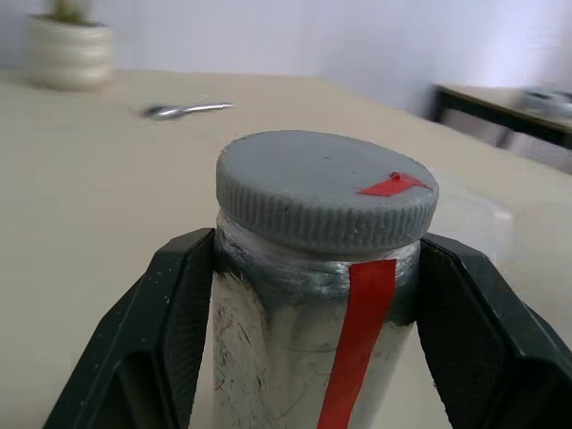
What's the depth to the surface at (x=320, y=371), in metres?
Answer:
0.08 metres.
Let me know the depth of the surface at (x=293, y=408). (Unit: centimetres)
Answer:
8 centimetres.
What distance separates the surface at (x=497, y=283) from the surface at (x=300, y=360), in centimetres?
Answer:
4 centimetres.
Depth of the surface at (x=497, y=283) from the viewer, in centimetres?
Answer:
7 centimetres.
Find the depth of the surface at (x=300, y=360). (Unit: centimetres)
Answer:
8 centimetres.
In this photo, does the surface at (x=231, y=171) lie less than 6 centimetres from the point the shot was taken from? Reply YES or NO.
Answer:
NO.
